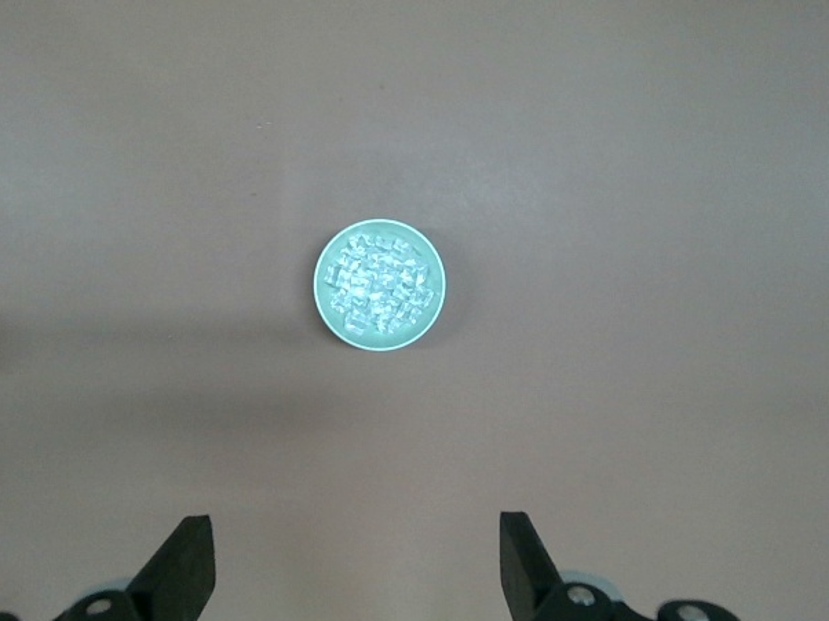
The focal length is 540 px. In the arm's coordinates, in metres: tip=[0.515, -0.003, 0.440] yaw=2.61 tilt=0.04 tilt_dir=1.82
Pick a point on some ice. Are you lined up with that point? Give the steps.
Ice: pixel (382, 281)
Going straight down, the gripper lands at: (366, 332)
Error right in the picture ≈ 0.018 m
Error up in the picture ≈ 0.054 m
Picture right, in the arm's axes = (cos(yaw), sin(yaw)) = (cos(2.61), sin(2.61)) = (-0.862, 0.507)
Picture up, in the arm's axes = (-sin(yaw), cos(yaw)) = (-0.507, -0.862)
Move = error right × picture right + error up × picture up = 0.018 × (-0.862, 0.507) + 0.054 × (-0.507, -0.862) = (-0.043, -0.037) m
Goal = tip + move = (0.515, -0.003) + (-0.043, -0.037) = (0.472, -0.040) m
Distance to move = √((-0.043)² + (-0.037)²) = 0.057 m
Lined up (within 0.02 m)? 0.057 ≥ 0.02, so no
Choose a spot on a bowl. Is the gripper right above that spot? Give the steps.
Bowl: pixel (322, 288)
Going straight down, the gripper lands at: (366, 332)
Error right in the picture ≈ -0.045 m
Error up in the picture ≈ 0.048 m
Picture right, in the arm's axes = (cos(yaw), sin(yaw)) = (cos(2.61), sin(2.61)) = (-0.862, 0.507)
Picture up, in the arm's axes = (-sin(yaw), cos(yaw)) = (-0.507, -0.862)
Move = error right × picture right + error up × picture up = -0.045 × (-0.862, 0.507) + 0.048 × (-0.507, -0.862) = (0.014, -0.064) m
Goal = tip + move = (0.515, -0.003) + (0.014, -0.064) = (0.529, -0.067) m
Distance to move = √(0.014² + (-0.064)²) = 0.066 m
Lined up (within 0.02 m)? 0.066 ≥ 0.02, so no
